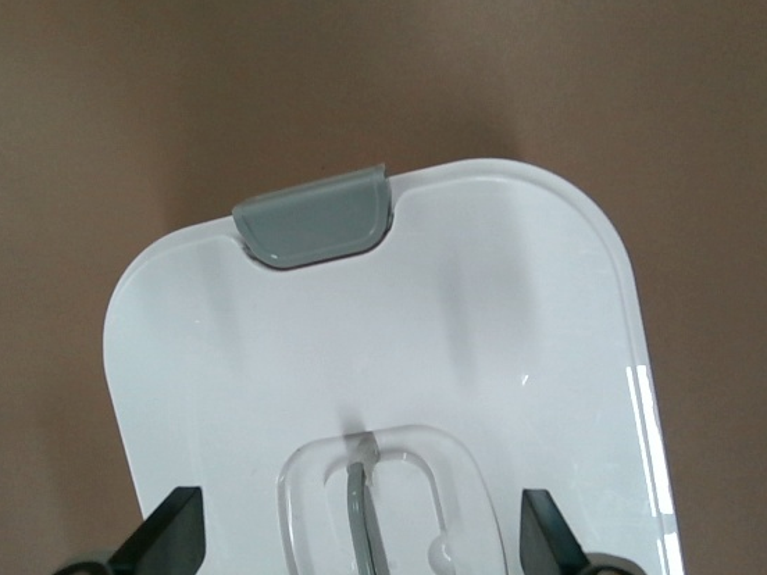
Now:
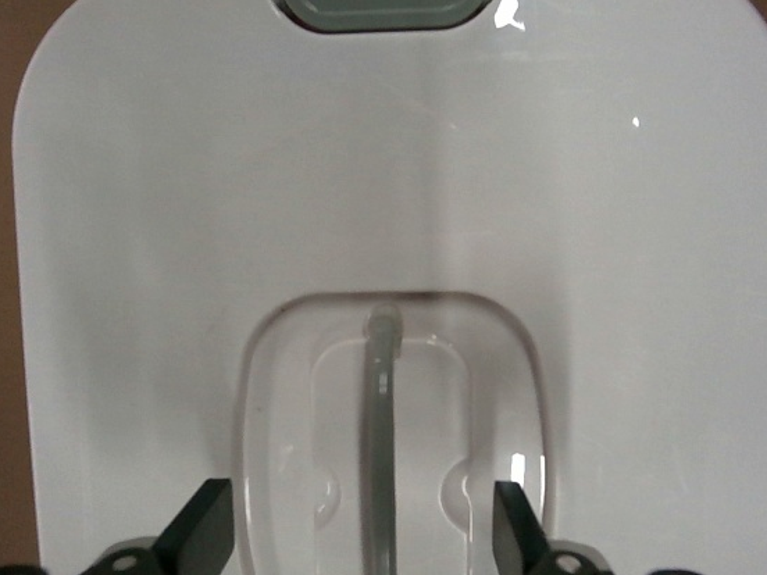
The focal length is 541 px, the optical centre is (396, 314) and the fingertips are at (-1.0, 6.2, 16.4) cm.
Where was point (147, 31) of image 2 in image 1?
[173, 290]
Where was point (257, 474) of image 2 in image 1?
[304, 562]
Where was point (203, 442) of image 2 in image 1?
[264, 549]
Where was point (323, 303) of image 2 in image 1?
[324, 442]
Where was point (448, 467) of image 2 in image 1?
[430, 539]
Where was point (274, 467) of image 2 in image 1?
[314, 556]
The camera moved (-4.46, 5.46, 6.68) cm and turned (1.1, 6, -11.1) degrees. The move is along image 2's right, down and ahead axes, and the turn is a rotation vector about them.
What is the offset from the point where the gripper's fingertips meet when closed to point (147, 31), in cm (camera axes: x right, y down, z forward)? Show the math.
In image 1: (173, 290)
Lens distortion: small
Without the rotation = (173, 290) rotated by (-1.1, -6, 11.1) degrees = (113, 249)
Shift in y = 249 - 31 = 218 px
Pixels from centre = 249 - 314 = -65 px
Depth = (focal length * move down - pixels from centre * move ahead) / shift = (541 * 5.46 - (-65) * 6.68) / 218 = (2953.86 - (-434.2)) / 218 = 3388.06 / 218 = 15.5 cm
Right of the camera = (x - centre x) * depth / focal length = (147 - 396) * 15.5 / 541 = -7.1 cm
Down from the camera = (y - centre y) * depth / focal length = (31 - 314) * 15.5 / 541 = -8.1 cm
Offset = (right, down, depth) - fingertips = (-7.1, -8.1, 15.5) - (-1.0, 6.2, 16.4) = (-6.1, -14.3, -0.9) cm
Between the fingers? no
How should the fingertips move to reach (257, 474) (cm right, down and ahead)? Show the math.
In image 1: (304, 562)
Lens distortion: small
Without the rotation = (304, 562) rotated by (-1.1, -6, 11.1) degrees = (194, 553)
Shift in y = 553 - 474 = 79 px
Pixels from centre = 553 - 314 = 239 px
Depth = (focal length * move down - pixels from centre * move ahead) / shift = (541 * 5.46 - 239 * 6.68) / 79 = (2953.86 - 1596.52) / 79 = 1357.34 / 79 = 17.2 cm
Right of the camera = (x - centre x) * depth / focal length = (257 - 396) * 17.2 / 541 = -4.4 cm
Down from the camera = (y - centre y) * depth / focal length = (474 - 314) * 17.2 / 541 = 5.1 cm
Offset = (right, down, depth) - fingertips = (-4.4, 5.1, 17.2) - (-1.0, 6.2, 16.4) = (-3.4, -1.1, 0.8) cm
Between the fingers? maybe
